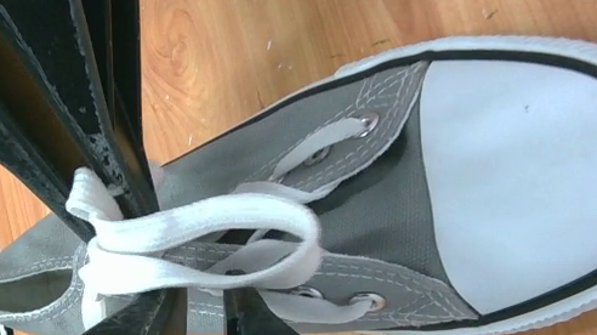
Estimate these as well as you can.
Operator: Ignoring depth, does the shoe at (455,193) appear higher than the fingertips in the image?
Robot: yes
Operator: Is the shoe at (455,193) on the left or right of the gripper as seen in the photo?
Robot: right
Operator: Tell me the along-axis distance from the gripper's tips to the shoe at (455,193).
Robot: approx. 0.6 centimeters
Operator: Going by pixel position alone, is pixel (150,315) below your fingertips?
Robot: yes
